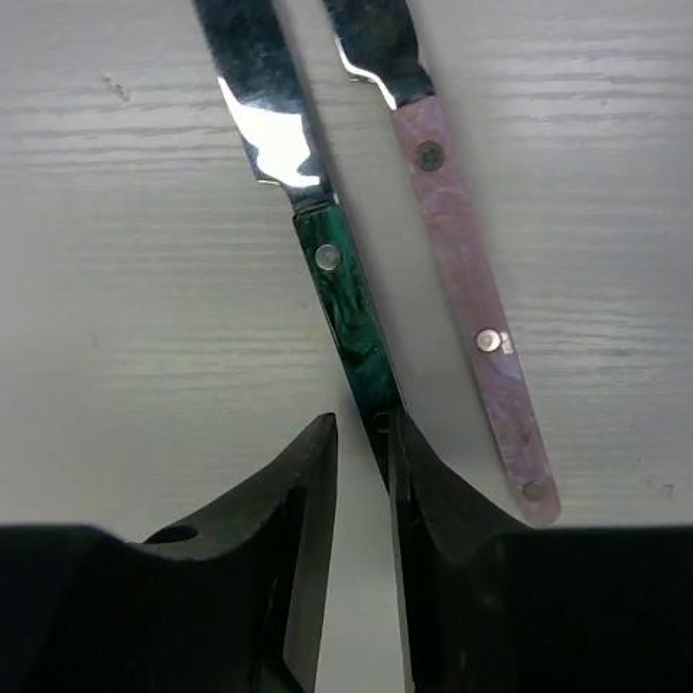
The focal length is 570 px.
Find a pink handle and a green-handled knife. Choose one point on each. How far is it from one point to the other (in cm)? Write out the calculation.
Pink handle: at (419, 123), depth ≈ 12.9 cm
Green-handled knife: at (259, 83), depth ≈ 13.0 cm
Offset across the image ≈ 3.8 cm
Depth offset = 13.0 - 12.9 = 0.1 cm
Straight-line distance = √(offset across the image² + depth offset²) = √(3.8² + 0.1²) = 3.8 cm
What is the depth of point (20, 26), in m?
0.13
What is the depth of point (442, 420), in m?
0.16
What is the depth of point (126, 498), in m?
0.18
